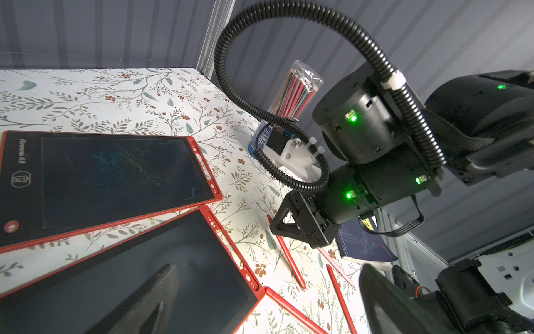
the floral table cover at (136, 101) vert. offset from the gripper axis, wrist cam ... 0.031 metres up.
the red stylus at (271, 294) up/down from approach axis (gripper frame) ... 0.164 metres down.
fingertips → the red tablet at (80, 182) ... 0.252 metres.
the red stylus at (271, 294) forward distance from tips along the tool axis ... 0.087 metres.
jaw tips to the floral table cover forward along the tool axis ... 0.309 metres.
